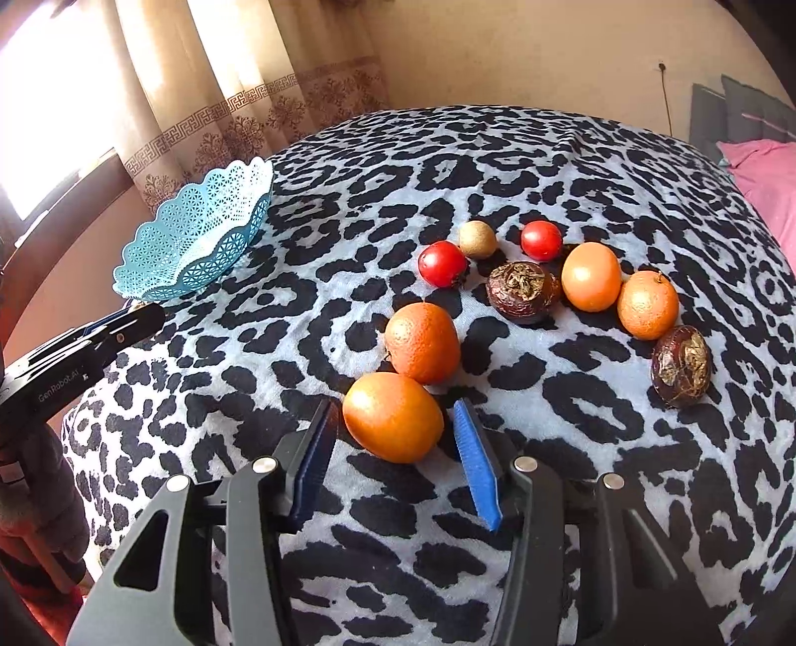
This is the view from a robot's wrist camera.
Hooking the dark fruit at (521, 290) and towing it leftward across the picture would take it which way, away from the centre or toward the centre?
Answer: Toward the centre
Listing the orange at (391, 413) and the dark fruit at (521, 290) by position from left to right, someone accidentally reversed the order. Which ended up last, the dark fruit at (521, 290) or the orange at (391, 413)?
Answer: The orange
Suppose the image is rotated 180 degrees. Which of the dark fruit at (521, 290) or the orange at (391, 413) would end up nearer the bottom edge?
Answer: The dark fruit
